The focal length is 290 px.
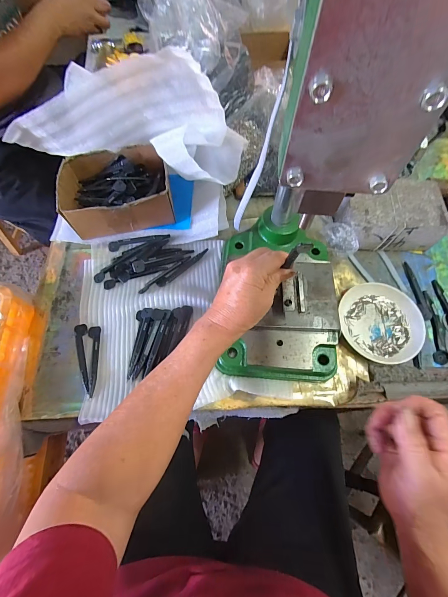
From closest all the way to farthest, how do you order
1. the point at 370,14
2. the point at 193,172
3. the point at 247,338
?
1. the point at 370,14
2. the point at 247,338
3. the point at 193,172

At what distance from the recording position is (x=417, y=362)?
40.1 centimetres

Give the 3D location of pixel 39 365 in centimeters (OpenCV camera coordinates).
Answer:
(-24.9, 9.1, 39.3)

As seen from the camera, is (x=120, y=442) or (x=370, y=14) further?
(x=120, y=442)

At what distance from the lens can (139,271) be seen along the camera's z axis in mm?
447

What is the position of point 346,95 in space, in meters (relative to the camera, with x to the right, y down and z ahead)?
(0.063, -0.104, 0.150)

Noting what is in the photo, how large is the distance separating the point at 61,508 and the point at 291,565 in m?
0.29

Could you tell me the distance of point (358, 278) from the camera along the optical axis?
0.46 metres

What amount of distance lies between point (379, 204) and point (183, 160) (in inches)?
11.82

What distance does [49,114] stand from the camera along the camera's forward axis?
41.7 cm

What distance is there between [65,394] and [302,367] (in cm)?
30.6

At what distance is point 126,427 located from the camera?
0.820 ft

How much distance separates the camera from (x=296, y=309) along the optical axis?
381mm

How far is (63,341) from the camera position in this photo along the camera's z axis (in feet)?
1.34

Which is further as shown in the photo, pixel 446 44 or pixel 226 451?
pixel 226 451

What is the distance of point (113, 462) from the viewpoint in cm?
23.4

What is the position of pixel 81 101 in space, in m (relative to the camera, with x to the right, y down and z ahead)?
(-0.198, -0.275, 0.406)

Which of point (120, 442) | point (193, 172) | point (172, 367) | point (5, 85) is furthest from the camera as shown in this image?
point (5, 85)

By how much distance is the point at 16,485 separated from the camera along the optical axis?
0.36 metres

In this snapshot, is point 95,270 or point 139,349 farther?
point 95,270

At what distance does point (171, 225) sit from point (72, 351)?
0.24 m

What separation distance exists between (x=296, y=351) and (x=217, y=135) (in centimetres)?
32.4

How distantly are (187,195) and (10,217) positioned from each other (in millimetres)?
427
